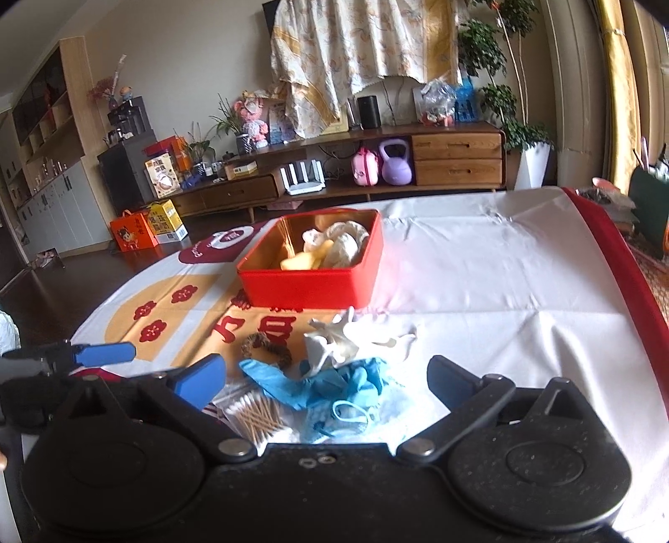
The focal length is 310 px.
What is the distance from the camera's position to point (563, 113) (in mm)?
1125

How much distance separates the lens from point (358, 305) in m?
0.39

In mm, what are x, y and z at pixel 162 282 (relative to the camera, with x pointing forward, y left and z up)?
(578, 339, 3)

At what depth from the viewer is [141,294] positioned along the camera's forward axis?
559mm

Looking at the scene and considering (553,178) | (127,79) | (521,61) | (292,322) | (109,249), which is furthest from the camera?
(109,249)

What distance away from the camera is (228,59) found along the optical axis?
164.3 centimetres

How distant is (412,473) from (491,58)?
6.056 ft

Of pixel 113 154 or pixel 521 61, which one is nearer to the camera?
pixel 521 61

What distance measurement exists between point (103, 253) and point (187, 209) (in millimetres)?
1259

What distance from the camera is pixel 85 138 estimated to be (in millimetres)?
1976

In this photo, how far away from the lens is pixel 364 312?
0.39 m

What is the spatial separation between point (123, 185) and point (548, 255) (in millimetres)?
2735

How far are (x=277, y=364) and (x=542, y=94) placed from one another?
1.92 m

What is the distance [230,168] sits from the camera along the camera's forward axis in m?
1.84

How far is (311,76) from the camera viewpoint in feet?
5.12

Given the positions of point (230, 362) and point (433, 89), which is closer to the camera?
point (230, 362)

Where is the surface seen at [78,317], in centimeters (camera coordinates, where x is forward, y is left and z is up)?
(158.4, 166.9, -22.0)

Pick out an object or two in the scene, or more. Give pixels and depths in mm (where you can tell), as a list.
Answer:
- brown braided cord (263, 344)
- white cloth (481, 267): 412 mm
- light blue face mask (356, 411): 216 mm
- white glove (351, 340): 279 mm
- blue glove (318, 382): 268 mm
- red tin (309, 286): 390 mm
